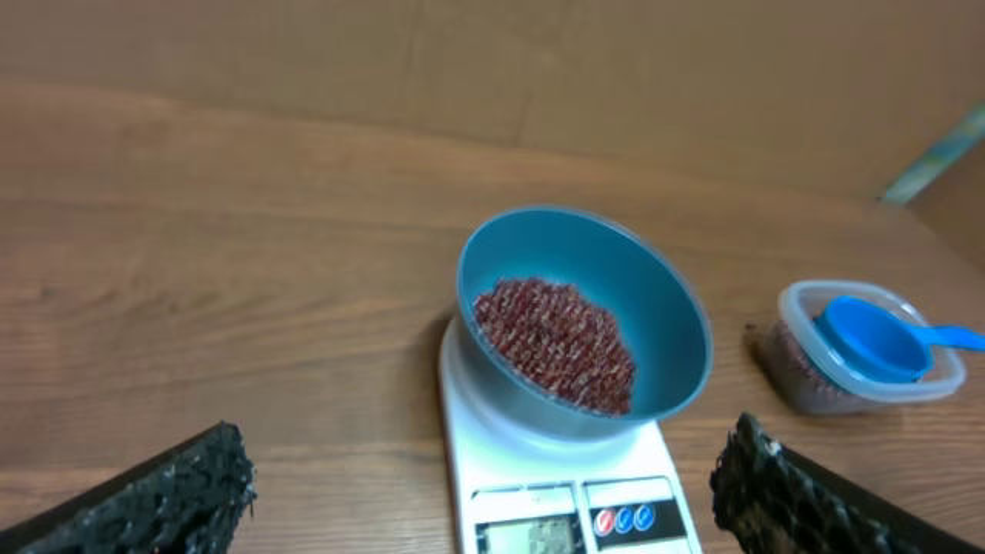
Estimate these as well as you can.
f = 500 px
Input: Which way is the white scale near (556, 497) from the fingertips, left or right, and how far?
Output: 0.038 meters right.
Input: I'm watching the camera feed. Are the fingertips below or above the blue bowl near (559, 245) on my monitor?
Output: Below.
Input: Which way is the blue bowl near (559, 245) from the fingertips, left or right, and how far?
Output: 0.049 meters right.
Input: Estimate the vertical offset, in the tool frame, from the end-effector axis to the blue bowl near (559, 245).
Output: 0.072 meters down.
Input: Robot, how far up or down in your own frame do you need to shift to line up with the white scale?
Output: 0.183 meters down.
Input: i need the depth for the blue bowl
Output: 0.379 meters.
